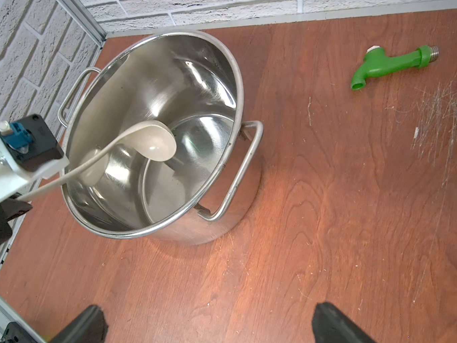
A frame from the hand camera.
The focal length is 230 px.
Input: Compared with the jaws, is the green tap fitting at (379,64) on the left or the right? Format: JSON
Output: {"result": "right"}
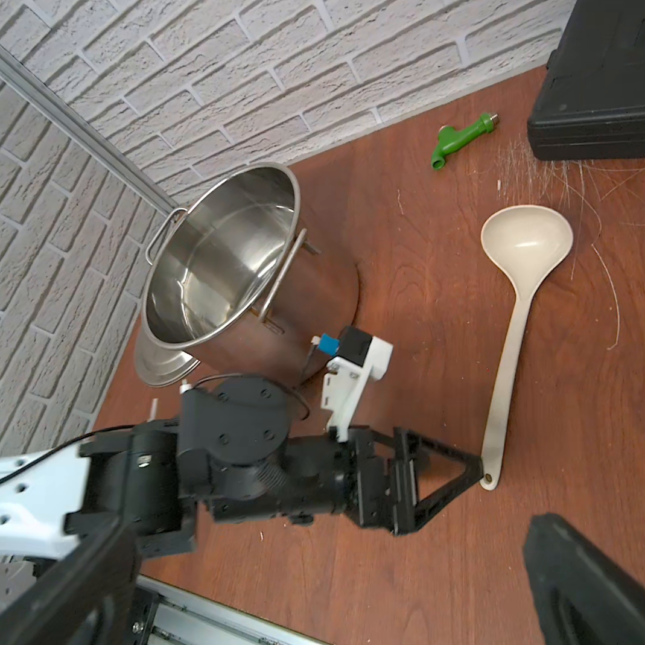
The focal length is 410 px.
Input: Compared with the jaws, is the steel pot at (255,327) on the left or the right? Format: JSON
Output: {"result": "left"}
